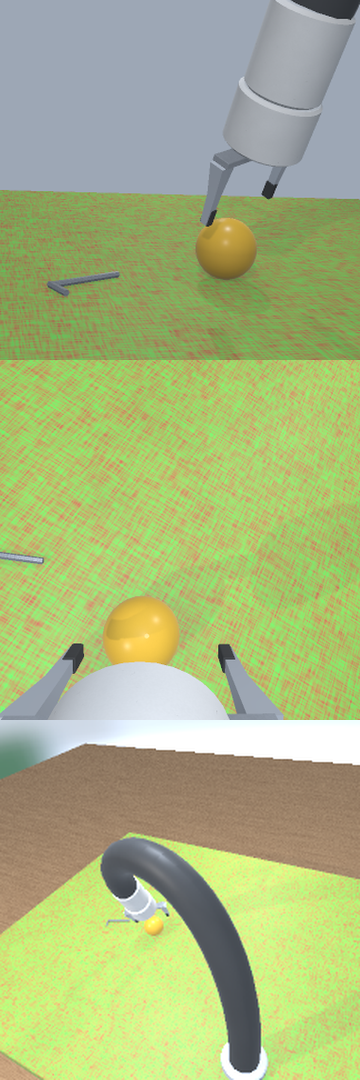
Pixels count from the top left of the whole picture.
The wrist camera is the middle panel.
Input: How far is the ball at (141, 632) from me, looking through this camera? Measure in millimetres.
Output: approximately 189 millimetres
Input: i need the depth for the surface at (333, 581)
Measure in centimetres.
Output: approximately 30.3 centimetres
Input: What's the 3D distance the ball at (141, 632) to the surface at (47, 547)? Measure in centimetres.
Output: approximately 11.5 centimetres
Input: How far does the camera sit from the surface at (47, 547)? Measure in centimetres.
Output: approximately 24.4 centimetres
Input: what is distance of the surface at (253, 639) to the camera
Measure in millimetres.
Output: approximately 265 millimetres
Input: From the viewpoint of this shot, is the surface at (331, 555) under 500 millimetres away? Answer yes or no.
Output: yes
